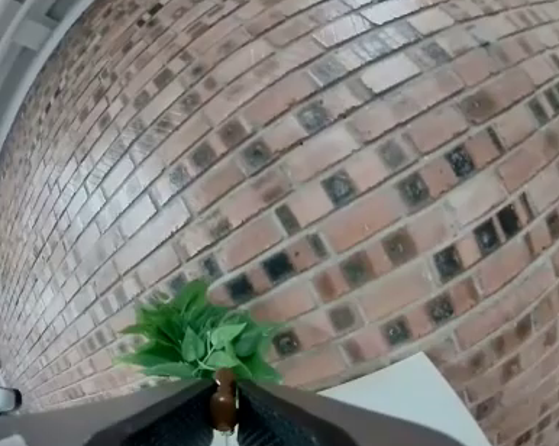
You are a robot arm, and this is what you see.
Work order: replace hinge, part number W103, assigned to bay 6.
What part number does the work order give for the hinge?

W103

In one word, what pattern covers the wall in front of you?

Brick

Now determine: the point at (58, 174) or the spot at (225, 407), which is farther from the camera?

Between the point at (58, 174) and the spot at (225, 407), the greater distance from the camera belongs to the point at (58, 174).

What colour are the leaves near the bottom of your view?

Green

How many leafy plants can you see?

One plant

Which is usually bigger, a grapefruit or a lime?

A grapefruit

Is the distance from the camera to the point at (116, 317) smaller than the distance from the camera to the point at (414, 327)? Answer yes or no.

no

